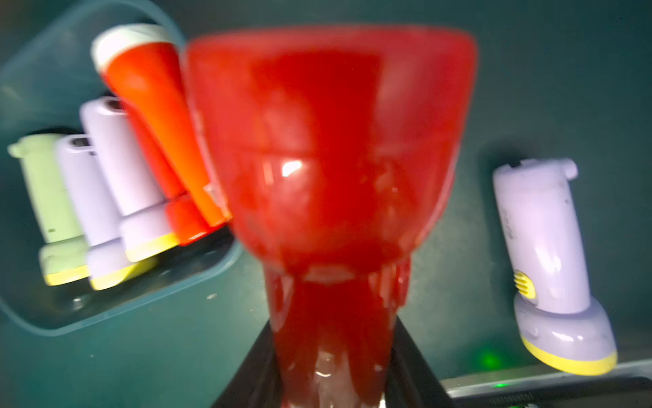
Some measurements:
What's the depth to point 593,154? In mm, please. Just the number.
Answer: 159
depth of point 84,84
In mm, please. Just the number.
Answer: 174
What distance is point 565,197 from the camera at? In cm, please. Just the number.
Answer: 13.6
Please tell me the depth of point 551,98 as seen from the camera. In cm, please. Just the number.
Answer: 15.7
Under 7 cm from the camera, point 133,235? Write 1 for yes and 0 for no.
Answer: 0
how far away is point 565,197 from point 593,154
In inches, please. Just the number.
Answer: 2.3
